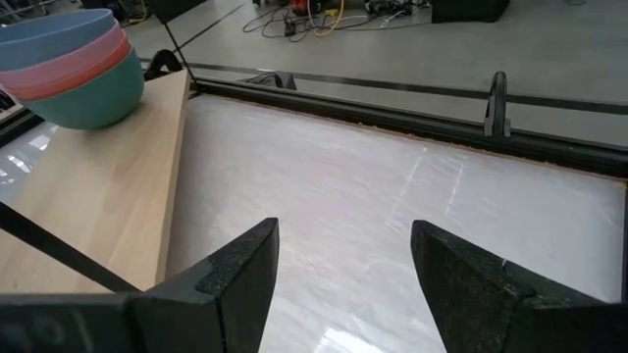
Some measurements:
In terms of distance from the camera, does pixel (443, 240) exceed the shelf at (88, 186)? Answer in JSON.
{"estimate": false}
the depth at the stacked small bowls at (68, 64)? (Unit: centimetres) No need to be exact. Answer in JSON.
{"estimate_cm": 35}
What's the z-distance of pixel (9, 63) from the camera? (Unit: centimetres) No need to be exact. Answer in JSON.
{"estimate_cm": 34}
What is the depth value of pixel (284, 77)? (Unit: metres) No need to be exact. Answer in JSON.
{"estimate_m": 1.12}
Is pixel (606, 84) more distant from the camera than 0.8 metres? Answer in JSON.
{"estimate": true}
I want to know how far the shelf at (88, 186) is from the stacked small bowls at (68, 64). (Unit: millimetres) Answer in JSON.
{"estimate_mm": 140}
